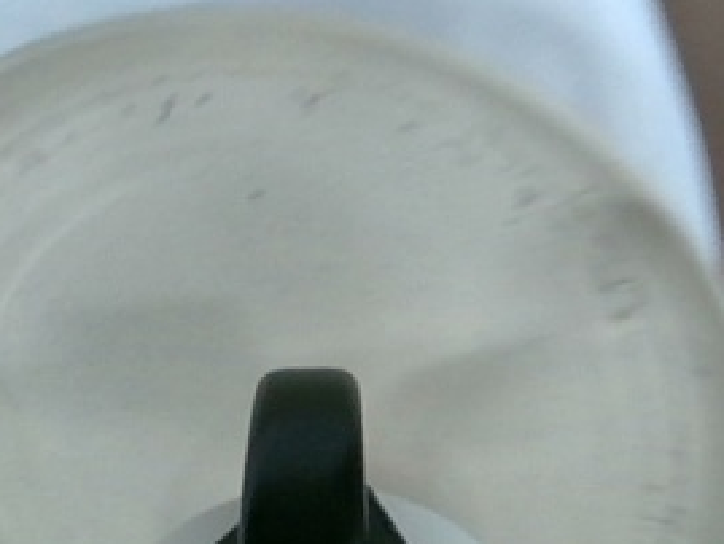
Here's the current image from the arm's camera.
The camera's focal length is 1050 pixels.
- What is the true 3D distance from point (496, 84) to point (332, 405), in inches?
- The direct distance between point (496, 84) and point (332, 405) works out to 3.7 in.
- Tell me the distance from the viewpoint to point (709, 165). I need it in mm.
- Seen from the camera, point (709, 165) lies at a depth of 229 mm.
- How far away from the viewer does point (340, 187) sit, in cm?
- Relative to the camera, point (340, 187) sits at a depth of 22.7 cm.
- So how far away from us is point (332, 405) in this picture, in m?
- Point (332, 405) sits 0.147 m from the camera.
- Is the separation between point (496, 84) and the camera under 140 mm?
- No
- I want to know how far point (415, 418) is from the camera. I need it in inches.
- In camera coordinates, point (415, 418) has a depth of 9.7 in.
